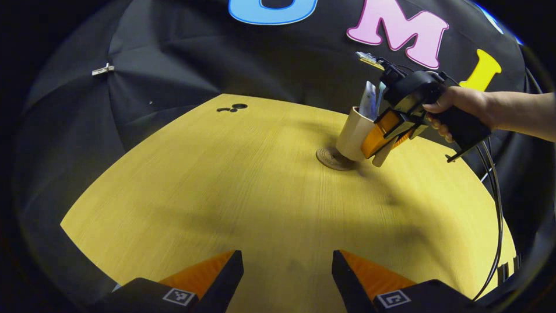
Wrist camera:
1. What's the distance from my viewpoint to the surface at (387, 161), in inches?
16.1 in.
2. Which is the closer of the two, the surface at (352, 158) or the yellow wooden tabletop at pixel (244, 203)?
The yellow wooden tabletop at pixel (244, 203).
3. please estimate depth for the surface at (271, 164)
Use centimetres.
34.6 cm.
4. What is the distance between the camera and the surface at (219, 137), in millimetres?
411 mm.
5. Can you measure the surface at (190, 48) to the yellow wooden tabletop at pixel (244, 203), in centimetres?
65.4 cm.
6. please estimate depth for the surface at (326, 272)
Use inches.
6.8 in.
